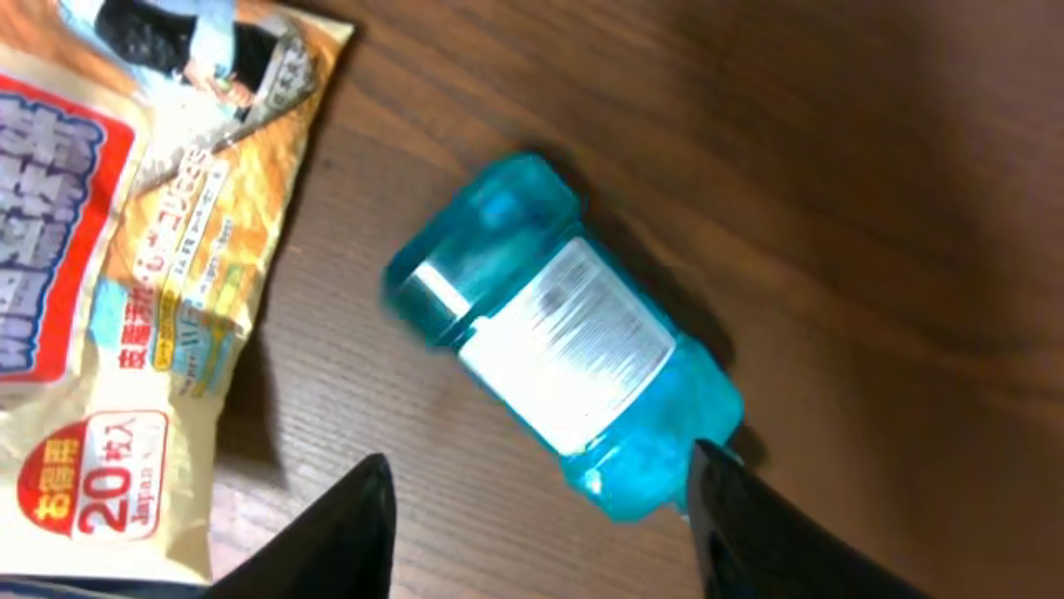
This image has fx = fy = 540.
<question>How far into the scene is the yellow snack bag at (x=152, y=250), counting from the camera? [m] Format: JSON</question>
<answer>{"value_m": 0.177}</answer>
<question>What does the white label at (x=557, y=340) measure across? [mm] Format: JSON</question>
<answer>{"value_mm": 52}</answer>
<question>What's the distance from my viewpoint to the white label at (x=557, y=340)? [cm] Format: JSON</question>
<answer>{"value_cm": 16.5}</answer>
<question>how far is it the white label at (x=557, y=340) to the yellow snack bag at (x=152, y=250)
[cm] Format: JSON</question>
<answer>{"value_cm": 13.7}</answer>
